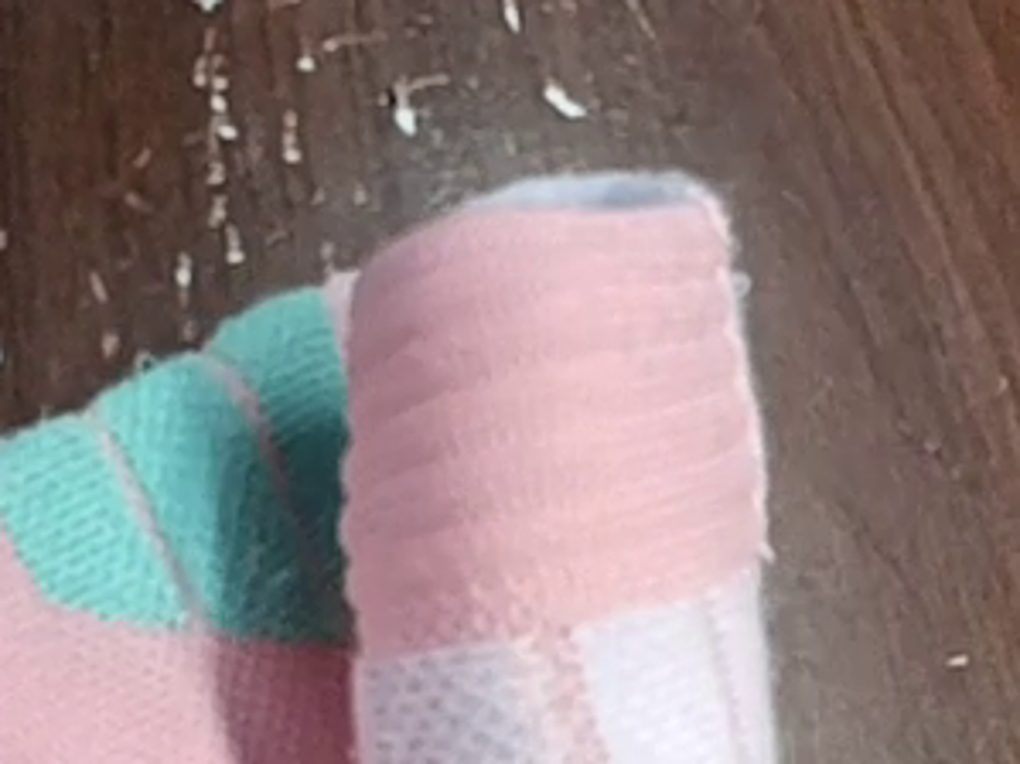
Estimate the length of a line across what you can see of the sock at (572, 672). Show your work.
Physical size ≈ 3.0 cm
Opposite edges: (355, 682), (764, 664)
Apparent size = √((764 - 355)² + (682 - 664)²) = 409 px
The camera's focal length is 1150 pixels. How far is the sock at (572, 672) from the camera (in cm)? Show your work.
Distance = focal length × physical size / apparent size = 1150 × 3.0 / 409 = 8.4 cm
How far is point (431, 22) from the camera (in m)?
0.138
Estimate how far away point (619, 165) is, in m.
0.142
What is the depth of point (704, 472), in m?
0.084
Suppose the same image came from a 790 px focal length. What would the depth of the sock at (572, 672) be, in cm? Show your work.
Distance = focal length × physical size / apparent size = 790 × 3.0 / 409 = 5.8 cm
